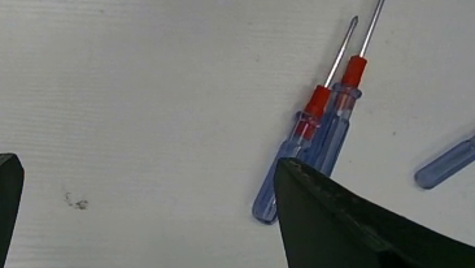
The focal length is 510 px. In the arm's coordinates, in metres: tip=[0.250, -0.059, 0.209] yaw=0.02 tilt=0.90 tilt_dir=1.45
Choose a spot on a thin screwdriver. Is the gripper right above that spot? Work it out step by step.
Thin screwdriver: pixel (466, 151)
Going straight down, the gripper lands at: (107, 134)
Offset right in the picture ≈ 0.264 m
Offset up in the picture ≈ -0.013 m
Picture right, in the arm's axes = (cos(yaw), sin(yaw)) = (cos(0.02), sin(0.02)) = (1.000, 0.020)
Picture up, in the arm's axes = (-sin(yaw), cos(yaw)) = (-0.020, 1.000)
Move = offset right · picture right + offset up · picture up = 0.264 · (1.000, 0.020) + (-0.013) · (-0.020, 1.000) = (0.264, -0.008) m
Goal = tip + move = (0.250, -0.059) + (0.264, -0.008) = (0.514, -0.067) m
Distance to move = √(0.264² + (-0.008)²) = 0.264 m
Lined up (within 0.02 m)? 0.264 ≥ 0.02, so no
